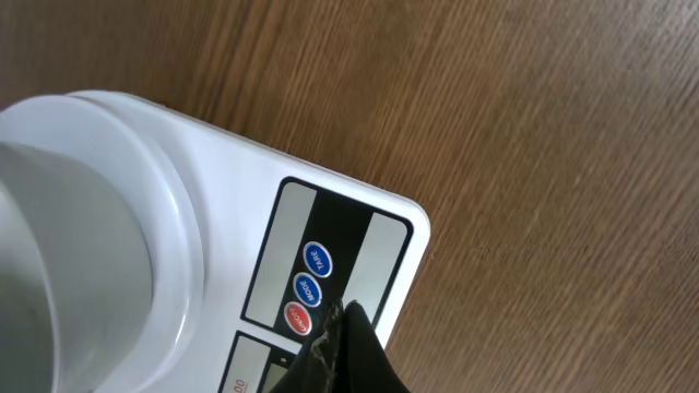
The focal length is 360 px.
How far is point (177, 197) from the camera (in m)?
0.145
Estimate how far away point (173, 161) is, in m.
0.151
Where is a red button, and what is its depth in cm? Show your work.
Pixel: (297, 318)
Edge pixels: (285, 305), (310, 330)
Apparent size = √((310 - 285)² + (330 - 305)²) = 35 px
Physical size ≈ 1.5 cm
Depth = focal length · physical size / apparent size = 360 · 1.5 / 35 = 15.4 cm
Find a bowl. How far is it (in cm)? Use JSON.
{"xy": [98, 218], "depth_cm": 12.5}
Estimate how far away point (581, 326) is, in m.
0.137
